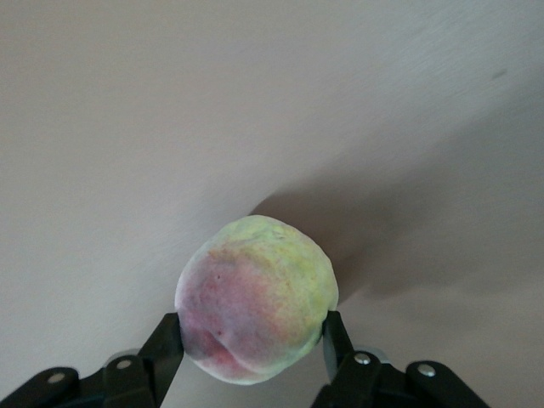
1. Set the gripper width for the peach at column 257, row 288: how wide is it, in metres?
0.073 m
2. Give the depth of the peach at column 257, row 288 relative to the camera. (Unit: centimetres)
12.7 cm
